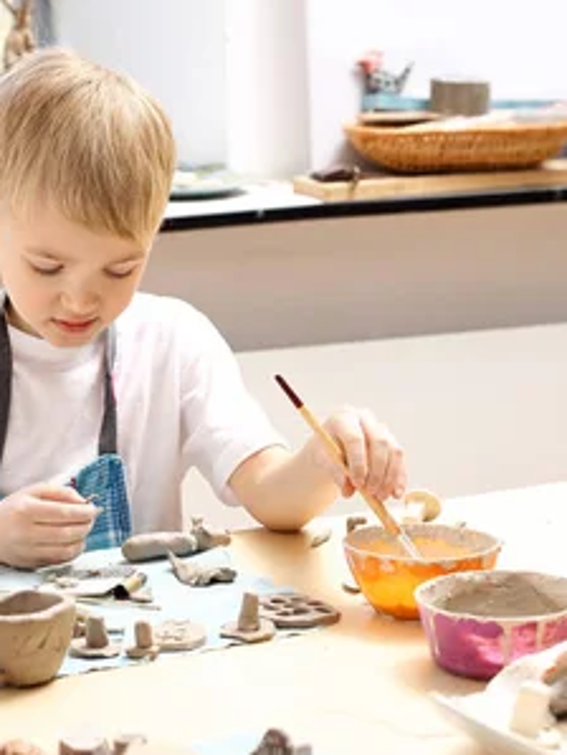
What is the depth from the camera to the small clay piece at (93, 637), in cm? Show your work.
Edges: (73, 636), (123, 636)
Actual span across the line of sight ~ 3.8 cm
Apparent span = 123 - 73 = 50 px
Focal length ~ 1680 px
Distance from the camera = focal length * actual span / apparent span = 1680 * 3.8 / 50 = 127.7 cm
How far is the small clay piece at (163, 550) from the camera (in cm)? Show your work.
Edges: (121, 551), (196, 542)
Actual span across the line of sight ~ 7.0 cm
Apparent span = sqrt((196 - 121)**2 + (551 - 542)**2) = 76 px
Distance from the camera = focal length * actual span / apparent span = 1680 * 7.0 / 76 = 154.7 cm
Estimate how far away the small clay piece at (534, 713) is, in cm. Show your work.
Edges: (531, 680), (531, 739)
Actual span across the line of sight ~ 3.6 cm
Apparent span = 739 - 680 = 59 px
Distance from the camera = focal length * actual span / apparent span = 1680 * 3.6 / 59 = 102.5 cm
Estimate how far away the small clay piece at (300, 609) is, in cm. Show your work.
Edges: (261, 611), (339, 611)
Actual span across the line of sight ~ 6.3 cm
Apparent span = 339 - 261 = 78 px
Distance from the camera = focal length * actual span / apparent span = 1680 * 6.3 / 78 = 135.7 cm
